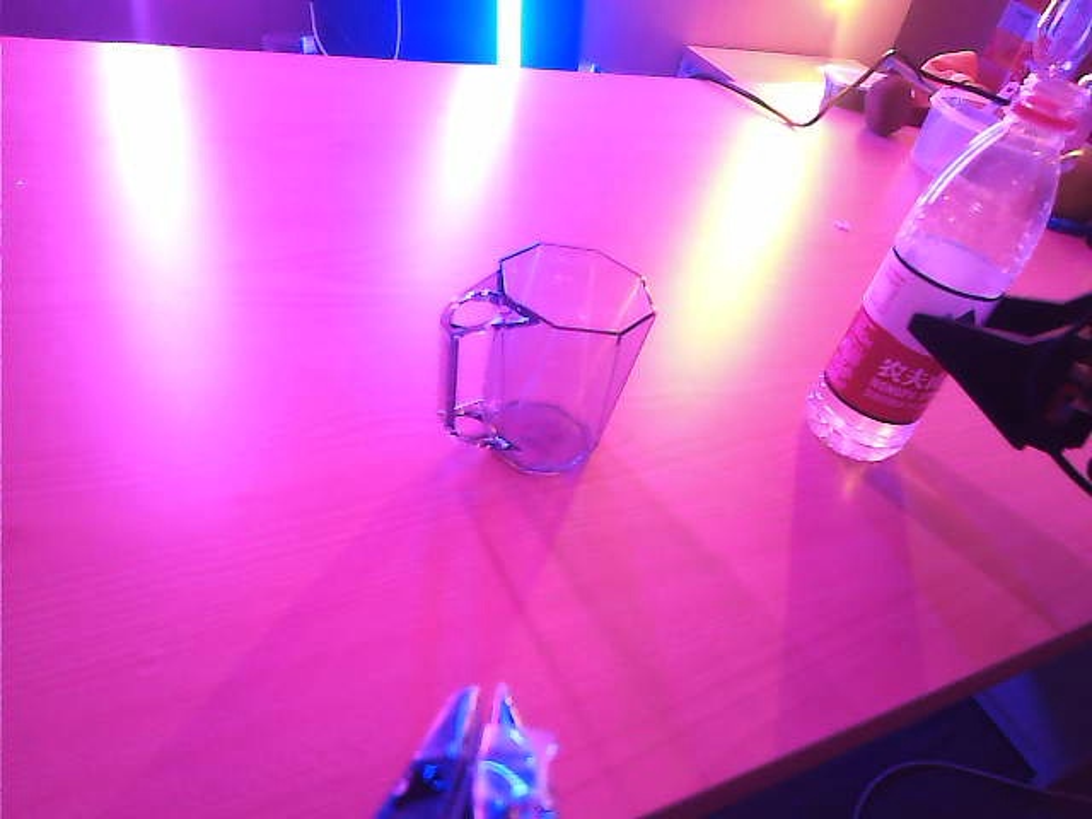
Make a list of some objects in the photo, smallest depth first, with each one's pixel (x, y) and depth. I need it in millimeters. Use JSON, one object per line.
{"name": "clear glass mug", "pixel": [541, 350], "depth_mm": 360}
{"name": "clear plastic container", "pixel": [956, 116], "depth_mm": 943}

